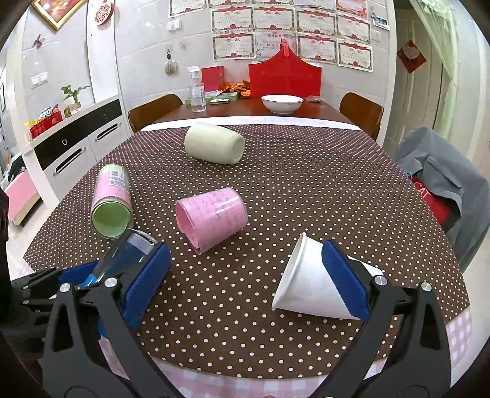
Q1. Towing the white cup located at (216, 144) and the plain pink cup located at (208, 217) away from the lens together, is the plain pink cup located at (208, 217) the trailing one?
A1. yes

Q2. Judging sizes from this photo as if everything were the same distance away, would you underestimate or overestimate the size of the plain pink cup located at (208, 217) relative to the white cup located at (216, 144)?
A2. overestimate

